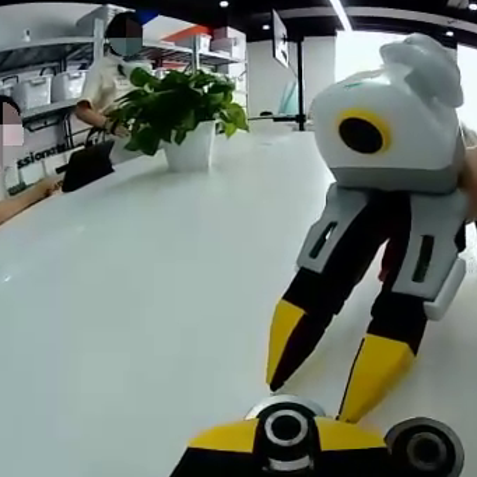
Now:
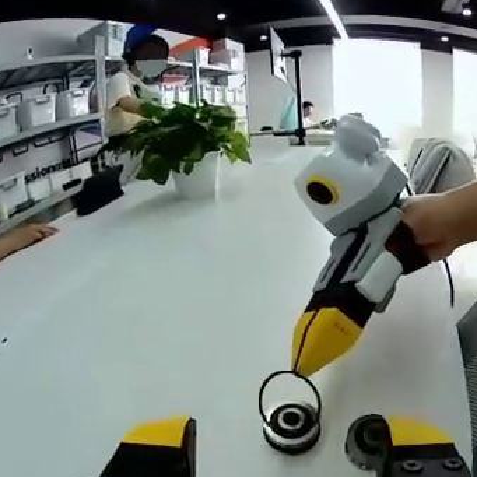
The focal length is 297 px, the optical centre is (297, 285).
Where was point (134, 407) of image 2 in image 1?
[77, 396]
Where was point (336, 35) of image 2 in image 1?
[340, 27]
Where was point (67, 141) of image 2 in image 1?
[63, 126]
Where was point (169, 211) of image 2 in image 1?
[159, 184]
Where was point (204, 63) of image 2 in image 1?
[205, 50]
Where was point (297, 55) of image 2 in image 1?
[299, 40]
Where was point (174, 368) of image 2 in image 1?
[132, 347]
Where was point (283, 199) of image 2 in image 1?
[282, 175]
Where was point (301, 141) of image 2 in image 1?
[301, 127]
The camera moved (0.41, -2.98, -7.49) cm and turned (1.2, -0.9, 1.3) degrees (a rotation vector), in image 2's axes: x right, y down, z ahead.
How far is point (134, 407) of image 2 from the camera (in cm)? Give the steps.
In image 1: (77, 396)
Lens distortion: too large to triangulate
Estimated depth ≈ 22.3 cm
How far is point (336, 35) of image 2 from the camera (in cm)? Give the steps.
In image 1: (340, 27)
Lens distortion: too large to triangulate
Estimated depth ≈ 396.0 cm
